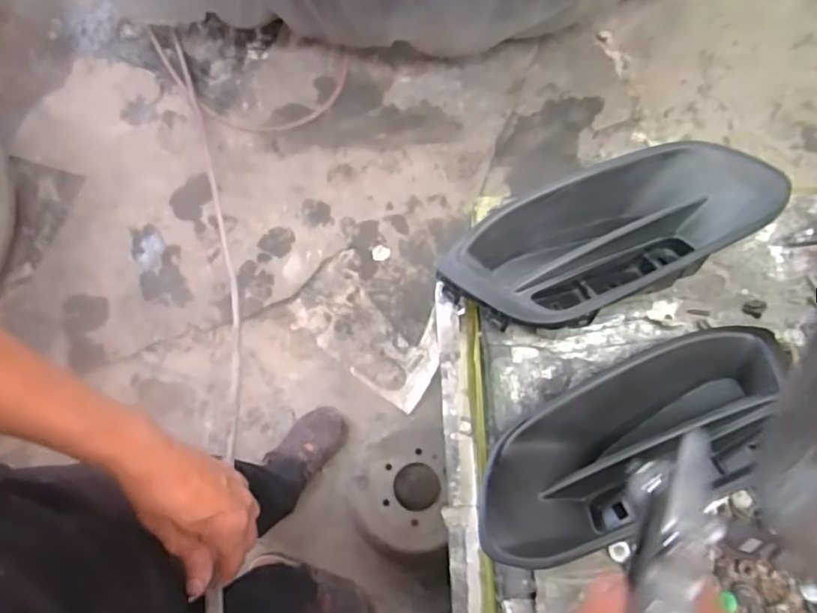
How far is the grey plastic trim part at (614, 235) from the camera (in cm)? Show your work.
Opposite edges: (473, 298), (764, 161)
Real span ≈ 30.1 cm
Span in pixels = √((764 - 473)² + (298 - 161)²) = 322 px
Focal length ≈ 580 px
Depth = focal length × real span / span in pixels = 580 × 30.1 / 322 = 54.2 cm
